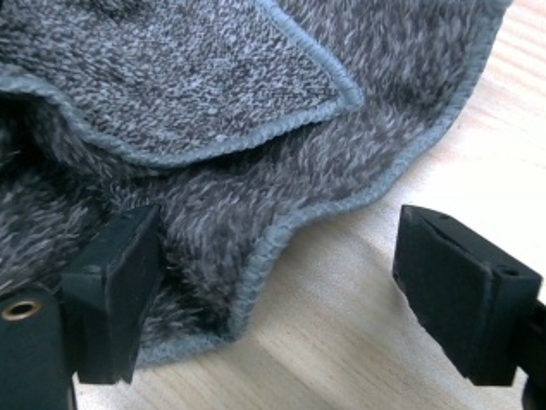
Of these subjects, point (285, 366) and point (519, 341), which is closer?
point (519, 341)

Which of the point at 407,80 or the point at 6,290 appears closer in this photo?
the point at 6,290

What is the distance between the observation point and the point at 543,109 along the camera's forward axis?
0.135m

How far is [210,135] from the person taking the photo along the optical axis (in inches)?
4.45

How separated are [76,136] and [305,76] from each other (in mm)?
75

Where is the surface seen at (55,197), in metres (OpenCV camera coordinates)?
(-0.057, -0.002, 0.095)

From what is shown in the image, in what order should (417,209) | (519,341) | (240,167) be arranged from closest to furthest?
(519,341), (417,209), (240,167)

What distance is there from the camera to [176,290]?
0.296 feet

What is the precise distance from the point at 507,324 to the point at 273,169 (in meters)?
0.070

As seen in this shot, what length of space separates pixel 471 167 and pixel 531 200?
0.020 metres

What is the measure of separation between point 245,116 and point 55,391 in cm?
9.2

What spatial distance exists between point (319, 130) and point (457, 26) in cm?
4.8

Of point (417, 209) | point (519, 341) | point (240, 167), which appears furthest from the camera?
point (240, 167)

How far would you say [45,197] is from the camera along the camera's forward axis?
97 mm

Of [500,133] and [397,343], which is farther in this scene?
[500,133]

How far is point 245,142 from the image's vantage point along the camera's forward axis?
0.111m

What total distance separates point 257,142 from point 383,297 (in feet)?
0.190

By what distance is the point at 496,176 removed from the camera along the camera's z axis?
0.125 metres

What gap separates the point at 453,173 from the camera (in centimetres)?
12.5

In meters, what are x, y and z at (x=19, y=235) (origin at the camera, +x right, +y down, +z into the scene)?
(-0.064, 0.008, 0.090)

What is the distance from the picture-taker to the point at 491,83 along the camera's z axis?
0.455ft

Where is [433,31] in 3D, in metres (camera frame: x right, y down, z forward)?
(0.048, -0.052, 0.116)

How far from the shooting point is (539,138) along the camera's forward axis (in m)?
0.131
